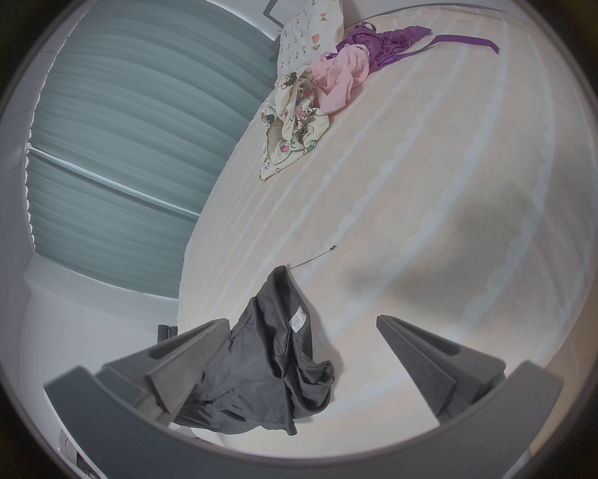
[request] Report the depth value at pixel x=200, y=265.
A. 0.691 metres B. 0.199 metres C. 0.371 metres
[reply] A.
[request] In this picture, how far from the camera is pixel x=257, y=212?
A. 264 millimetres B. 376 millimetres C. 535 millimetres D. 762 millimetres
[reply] B.
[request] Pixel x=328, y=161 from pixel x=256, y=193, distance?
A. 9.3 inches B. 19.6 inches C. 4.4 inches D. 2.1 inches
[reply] A.
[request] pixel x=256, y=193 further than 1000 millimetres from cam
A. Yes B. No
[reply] B.
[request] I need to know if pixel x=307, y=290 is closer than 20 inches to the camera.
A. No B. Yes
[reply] B.
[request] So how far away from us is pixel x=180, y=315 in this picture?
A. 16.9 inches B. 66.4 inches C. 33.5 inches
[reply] C.
